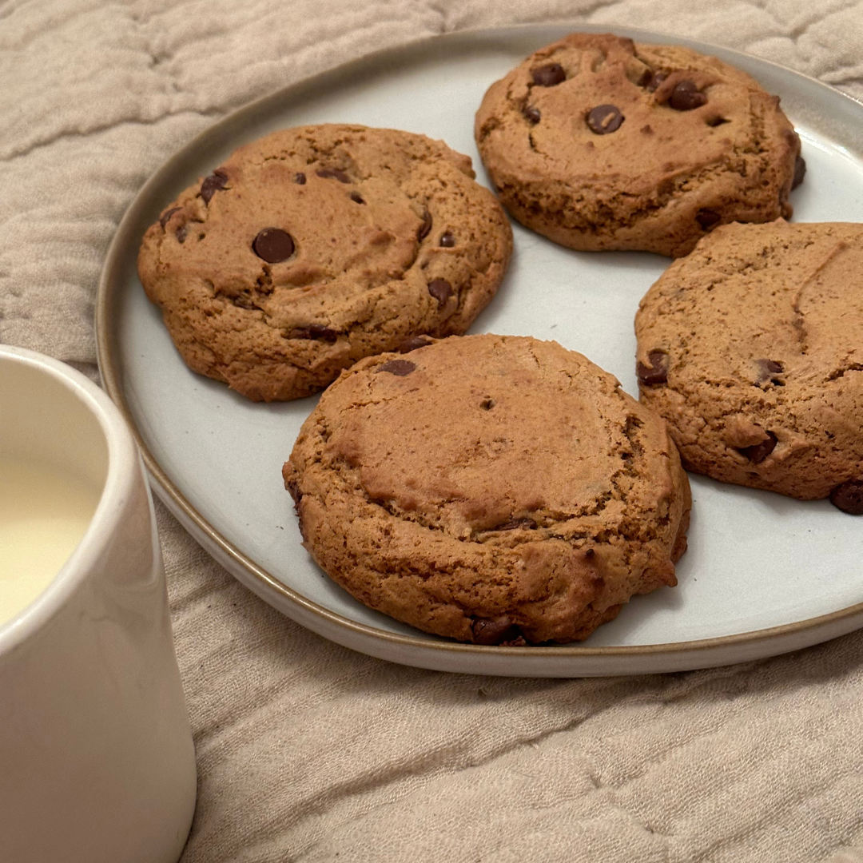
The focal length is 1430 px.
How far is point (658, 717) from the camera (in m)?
0.279
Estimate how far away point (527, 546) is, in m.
0.283
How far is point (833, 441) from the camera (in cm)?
30.3
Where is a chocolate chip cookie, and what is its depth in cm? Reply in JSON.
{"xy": [490, 490], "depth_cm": 28.9}
